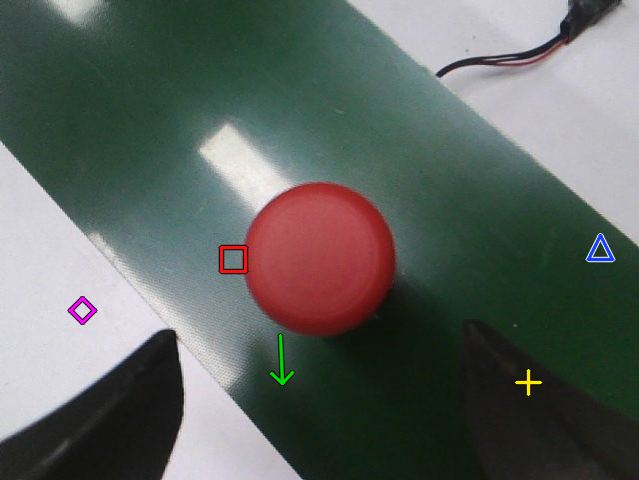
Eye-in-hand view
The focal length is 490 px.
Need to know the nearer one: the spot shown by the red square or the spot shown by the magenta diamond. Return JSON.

{"result": "spot shown by the red square"}

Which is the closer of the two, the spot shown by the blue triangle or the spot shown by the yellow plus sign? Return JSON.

{"result": "spot shown by the yellow plus sign"}

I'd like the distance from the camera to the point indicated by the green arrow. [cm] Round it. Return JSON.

{"result_cm": 19}

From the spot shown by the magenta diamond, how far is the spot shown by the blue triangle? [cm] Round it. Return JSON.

{"result_cm": 26}

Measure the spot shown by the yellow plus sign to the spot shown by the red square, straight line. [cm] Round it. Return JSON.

{"result_cm": 13}

